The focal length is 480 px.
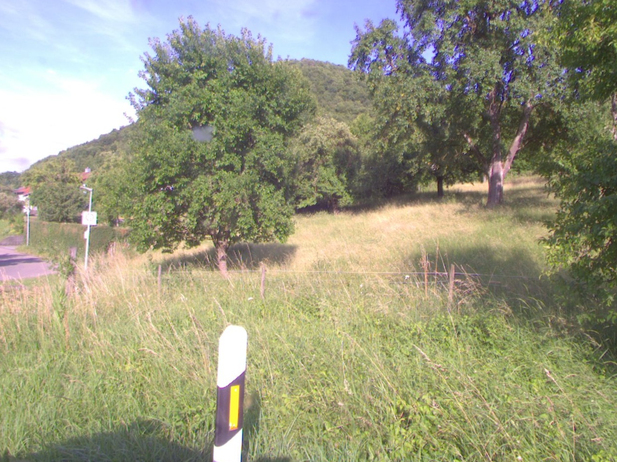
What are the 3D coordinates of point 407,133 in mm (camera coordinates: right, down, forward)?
(6065, -5708, 29184)

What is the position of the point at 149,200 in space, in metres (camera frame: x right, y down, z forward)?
(-4.34, -0.79, 13.20)

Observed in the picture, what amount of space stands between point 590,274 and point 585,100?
1965mm

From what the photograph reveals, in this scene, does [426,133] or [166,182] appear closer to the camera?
[166,182]

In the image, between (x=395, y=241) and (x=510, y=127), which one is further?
(x=510, y=127)

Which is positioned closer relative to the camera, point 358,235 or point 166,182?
point 166,182

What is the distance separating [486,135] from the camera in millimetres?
26009

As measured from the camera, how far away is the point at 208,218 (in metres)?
15.2

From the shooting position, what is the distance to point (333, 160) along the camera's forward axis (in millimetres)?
36214

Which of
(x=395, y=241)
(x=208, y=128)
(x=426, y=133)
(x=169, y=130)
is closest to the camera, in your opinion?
(x=169, y=130)

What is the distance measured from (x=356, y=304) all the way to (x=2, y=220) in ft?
221

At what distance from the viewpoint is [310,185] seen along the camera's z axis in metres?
36.9

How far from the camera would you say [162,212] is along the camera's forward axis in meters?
13.3

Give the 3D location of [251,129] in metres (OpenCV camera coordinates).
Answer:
(-1.57, -2.75, 13.44)

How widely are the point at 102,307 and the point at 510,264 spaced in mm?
10099

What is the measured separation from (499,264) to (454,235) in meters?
5.65

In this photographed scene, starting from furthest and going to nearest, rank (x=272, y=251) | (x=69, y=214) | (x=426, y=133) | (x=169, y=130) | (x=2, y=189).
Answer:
(x=2, y=189) → (x=69, y=214) → (x=426, y=133) → (x=272, y=251) → (x=169, y=130)

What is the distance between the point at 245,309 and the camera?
25.1 ft

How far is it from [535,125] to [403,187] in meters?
18.6

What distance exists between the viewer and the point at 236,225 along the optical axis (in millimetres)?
13343

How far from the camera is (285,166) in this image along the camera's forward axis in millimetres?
14037

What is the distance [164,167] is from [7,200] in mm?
62942

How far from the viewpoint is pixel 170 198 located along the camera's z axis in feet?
46.7
